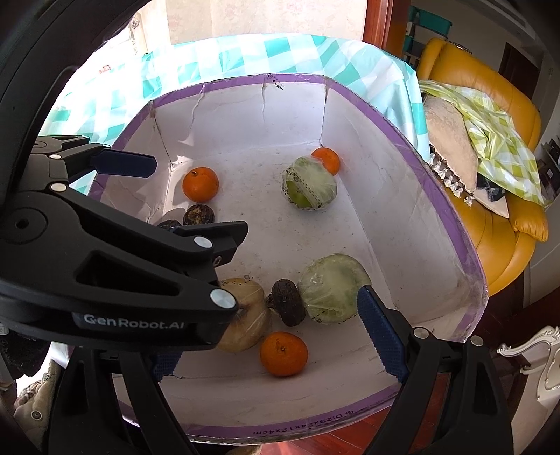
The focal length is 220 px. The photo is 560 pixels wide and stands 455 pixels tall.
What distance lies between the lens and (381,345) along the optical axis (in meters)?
0.077

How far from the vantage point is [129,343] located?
40 mm

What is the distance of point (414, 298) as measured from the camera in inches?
5.99

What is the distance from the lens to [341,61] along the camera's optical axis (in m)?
0.265

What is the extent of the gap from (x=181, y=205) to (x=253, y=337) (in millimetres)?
185

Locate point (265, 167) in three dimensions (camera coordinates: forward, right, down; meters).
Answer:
(0.285, -0.022, -0.089)

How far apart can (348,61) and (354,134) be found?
0.533 feet

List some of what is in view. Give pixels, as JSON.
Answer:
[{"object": "yellow sofa", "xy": [506, 94]}]

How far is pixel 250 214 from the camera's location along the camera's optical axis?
0.246 metres

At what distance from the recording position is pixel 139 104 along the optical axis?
40.1cm

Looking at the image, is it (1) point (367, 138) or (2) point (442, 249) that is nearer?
(2) point (442, 249)

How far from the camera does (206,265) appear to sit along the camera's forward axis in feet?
0.227

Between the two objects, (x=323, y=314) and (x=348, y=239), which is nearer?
(x=323, y=314)

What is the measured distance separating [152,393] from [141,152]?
24.5cm

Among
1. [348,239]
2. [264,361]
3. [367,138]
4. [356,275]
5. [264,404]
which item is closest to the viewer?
[264,404]

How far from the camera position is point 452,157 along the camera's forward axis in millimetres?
502

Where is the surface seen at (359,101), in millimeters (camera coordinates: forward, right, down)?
(189, 83, -140)

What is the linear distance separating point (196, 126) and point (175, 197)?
103 millimetres
